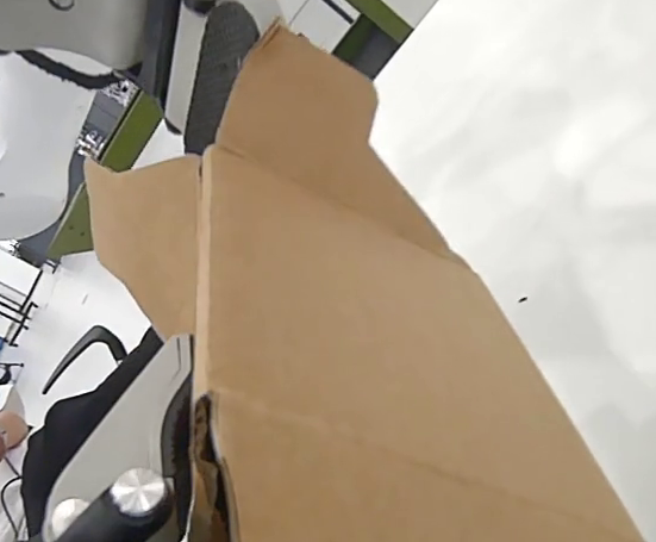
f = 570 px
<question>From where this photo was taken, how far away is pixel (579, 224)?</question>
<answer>317 millimetres</answer>
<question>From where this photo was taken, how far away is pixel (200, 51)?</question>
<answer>163 millimetres</answer>
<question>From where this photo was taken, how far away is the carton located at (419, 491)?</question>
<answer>80 millimetres</answer>
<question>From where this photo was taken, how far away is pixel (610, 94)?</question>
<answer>345 millimetres</answer>
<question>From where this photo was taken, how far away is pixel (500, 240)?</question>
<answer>358 millimetres</answer>
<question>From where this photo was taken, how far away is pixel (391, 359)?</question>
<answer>100 millimetres</answer>
